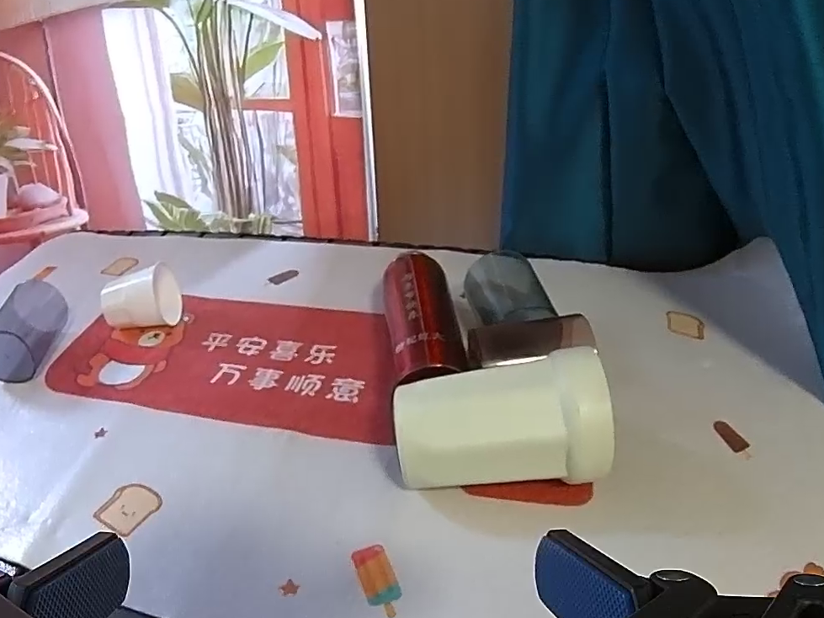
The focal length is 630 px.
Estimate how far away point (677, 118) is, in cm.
48.5
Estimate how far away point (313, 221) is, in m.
0.981
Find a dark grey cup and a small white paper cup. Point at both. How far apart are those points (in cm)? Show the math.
Dark grey cup: at (23, 336), depth ~ 54.1 cm
Small white paper cup: at (141, 296), depth ~ 59.1 cm
Offset in the image plane ~ 11.2 cm
Depth offset = 59.1 - 54.1 = 5.0 cm
Straight-line distance = sqrt(offset in the image plane**2 + depth offset**2) = sqrt(11.2**2 + 5.0**2) = 12.3 cm
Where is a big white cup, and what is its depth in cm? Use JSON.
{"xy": [501, 427], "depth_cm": 37.6}
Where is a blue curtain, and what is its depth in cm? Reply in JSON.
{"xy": [682, 27], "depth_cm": 40.3}
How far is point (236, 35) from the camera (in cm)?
80.7
